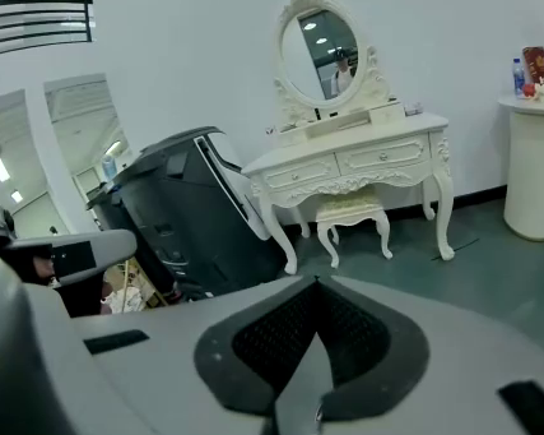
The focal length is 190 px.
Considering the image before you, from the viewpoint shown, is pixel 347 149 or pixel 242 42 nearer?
pixel 347 149

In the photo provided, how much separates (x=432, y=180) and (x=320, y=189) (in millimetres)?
760

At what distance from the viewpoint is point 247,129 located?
1.243m

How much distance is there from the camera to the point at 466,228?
840mm

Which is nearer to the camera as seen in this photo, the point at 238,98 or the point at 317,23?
the point at 317,23

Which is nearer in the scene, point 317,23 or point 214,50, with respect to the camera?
point 317,23

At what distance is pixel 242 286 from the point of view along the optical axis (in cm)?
109.3

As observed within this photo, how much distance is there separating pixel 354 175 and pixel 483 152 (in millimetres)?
969

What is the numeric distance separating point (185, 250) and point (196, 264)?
94 millimetres

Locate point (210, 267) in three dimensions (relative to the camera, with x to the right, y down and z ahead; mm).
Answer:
(-313, 255, 1000)

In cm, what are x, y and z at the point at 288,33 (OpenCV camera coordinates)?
(4.4, -106.8, 83.1)

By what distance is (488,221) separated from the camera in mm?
769

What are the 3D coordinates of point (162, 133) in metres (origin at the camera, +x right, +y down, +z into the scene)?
(-1.001, -0.699, 1.555)

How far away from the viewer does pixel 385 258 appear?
1048 millimetres

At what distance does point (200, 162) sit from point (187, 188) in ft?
0.523

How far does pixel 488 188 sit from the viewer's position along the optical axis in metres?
0.807

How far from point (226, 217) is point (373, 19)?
1.361m

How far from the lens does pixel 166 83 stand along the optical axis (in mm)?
1288

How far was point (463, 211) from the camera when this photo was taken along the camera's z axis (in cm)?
94.2

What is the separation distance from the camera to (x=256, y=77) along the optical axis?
1.026 metres

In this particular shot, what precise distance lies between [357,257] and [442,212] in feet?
1.984
